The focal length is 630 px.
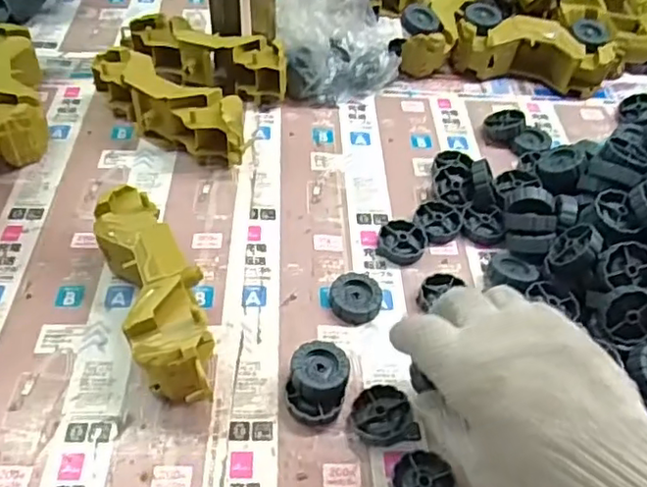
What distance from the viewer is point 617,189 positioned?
0.491 m

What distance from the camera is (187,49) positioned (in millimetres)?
603

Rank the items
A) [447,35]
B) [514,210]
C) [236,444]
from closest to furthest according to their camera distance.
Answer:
[236,444], [514,210], [447,35]

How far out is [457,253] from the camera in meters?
0.519

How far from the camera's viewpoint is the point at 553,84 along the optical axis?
0.675 metres

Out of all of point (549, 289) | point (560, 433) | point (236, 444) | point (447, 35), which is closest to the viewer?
point (560, 433)

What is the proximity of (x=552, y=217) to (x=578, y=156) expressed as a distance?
0.078m

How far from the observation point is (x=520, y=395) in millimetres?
303

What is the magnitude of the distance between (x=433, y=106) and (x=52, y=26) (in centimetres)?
43.7

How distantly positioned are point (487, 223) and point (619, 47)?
0.291 meters

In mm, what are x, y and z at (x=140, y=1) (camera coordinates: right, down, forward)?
(-216, -286, 748)

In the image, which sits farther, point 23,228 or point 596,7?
point 596,7

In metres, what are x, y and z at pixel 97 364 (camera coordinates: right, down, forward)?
(-0.153, 0.082, 0.429)

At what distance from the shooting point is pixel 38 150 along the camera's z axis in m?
0.555

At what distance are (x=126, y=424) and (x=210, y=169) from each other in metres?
0.243

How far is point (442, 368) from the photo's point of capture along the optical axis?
332 mm

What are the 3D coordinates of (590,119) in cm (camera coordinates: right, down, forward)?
(27.3, -12.7, 64.7)

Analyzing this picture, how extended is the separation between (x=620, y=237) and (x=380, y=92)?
0.289 meters

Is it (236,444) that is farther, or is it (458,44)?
(458,44)

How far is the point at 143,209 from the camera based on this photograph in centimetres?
46.3

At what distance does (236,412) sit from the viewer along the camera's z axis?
0.410 m

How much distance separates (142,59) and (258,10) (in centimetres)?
11.8
